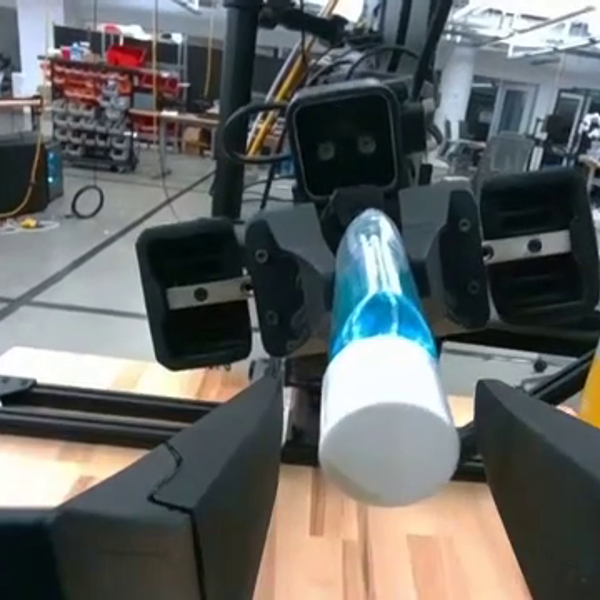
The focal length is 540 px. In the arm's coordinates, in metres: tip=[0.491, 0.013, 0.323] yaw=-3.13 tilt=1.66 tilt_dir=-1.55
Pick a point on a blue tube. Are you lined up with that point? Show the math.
Blue tube: pixel (377, 294)
Where the gripper would land if lowered vertically: (381, 399)
Gap right in the image ≈ -0.003 m
Gap up in the image ≈ 0.009 m
Image right, in the arm's axes = (cos(yaw), sin(yaw)) = (cos(-3.13), sin(-3.13)) = (-1.000, -0.012)
Image up, in the arm's axes = (-sin(yaw), cos(yaw)) = (0.012, -1.000)
Move = gap right × image right + gap up × image up = -0.003 × (-1.000, -0.012) + 0.009 × (0.012, -1.000) = (0.003, -0.009) m
Target = tip + move = (0.491, 0.013) + (0.003, -0.009) = (0.494, 0.004) m
Distance to move = √(0.003² + (-0.009)²) = 0.009 m
Lined up (within 0.02 m)? 0.009 < 0.02, so yes
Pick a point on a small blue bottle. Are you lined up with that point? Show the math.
Small blue bottle: pixel (387, 432)
Where the gripper would land if lowered vertically: (381, 399)
Gap right in the image ≈ -0.002 m
Gap up in the image ≈ -0.023 m
Image right, in the arm's axes = (cos(yaw), sin(yaw)) = (cos(-3.13), sin(-3.13)) = (-1.000, -0.012)
Image up, in the arm's axes = (-sin(yaw), cos(yaw)) = (0.012, -1.000)
Move = gap right × image right + gap up × image up = -0.002 × (-1.000, -0.012) + (-0.023) × (0.012, -1.000) = (0.002, 0.023) m
Target = tip + move = (0.491, 0.013) + (0.002, 0.023) = (0.493, 0.036) m
Distance to move = √(0.002² + 0.023²) = 0.023 m
Lined up (within 0.02 m)? 0.023 ≥ 0.02, so no
